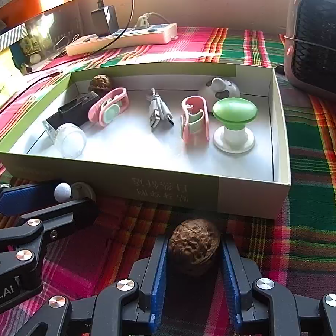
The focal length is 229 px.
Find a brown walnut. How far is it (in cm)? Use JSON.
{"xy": [194, 244], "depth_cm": 10.3}
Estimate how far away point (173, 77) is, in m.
0.222
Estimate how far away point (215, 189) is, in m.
0.121
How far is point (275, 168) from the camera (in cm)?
15.5
